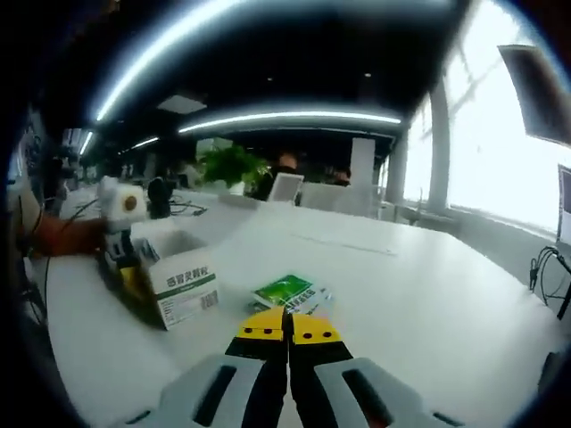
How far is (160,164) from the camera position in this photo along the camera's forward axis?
3819mm

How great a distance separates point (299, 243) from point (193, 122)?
186.73 inches

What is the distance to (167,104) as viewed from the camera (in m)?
2.67

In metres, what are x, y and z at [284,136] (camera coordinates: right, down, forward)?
(-0.283, -2.169, 4.560)

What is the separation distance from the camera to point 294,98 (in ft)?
10.07

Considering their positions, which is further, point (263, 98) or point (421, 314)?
point (263, 98)

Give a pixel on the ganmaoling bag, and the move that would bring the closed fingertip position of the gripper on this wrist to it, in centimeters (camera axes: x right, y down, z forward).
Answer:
(284, 291), offset (-2.4, 2.7, 7.9)

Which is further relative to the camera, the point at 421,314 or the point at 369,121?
the point at 369,121

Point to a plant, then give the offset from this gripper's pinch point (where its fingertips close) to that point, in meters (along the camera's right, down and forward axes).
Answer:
(234, 166), offset (-0.297, -0.309, 0.700)

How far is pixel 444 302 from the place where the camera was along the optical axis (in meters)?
0.21

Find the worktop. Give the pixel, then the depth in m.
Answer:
(428, 312), 0.193 m

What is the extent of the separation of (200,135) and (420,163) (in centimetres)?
522.4

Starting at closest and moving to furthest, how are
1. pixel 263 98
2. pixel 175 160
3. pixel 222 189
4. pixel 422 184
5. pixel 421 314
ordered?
pixel 421 314 → pixel 222 189 → pixel 422 184 → pixel 263 98 → pixel 175 160

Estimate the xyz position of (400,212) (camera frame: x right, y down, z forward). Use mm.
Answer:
(1454, -105, 2324)

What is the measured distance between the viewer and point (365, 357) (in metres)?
0.13

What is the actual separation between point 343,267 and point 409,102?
3808mm

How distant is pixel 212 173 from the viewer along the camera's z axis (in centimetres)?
80.0

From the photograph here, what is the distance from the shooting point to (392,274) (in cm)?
32.4

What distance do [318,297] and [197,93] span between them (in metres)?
3.98

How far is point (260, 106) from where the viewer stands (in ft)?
10.99
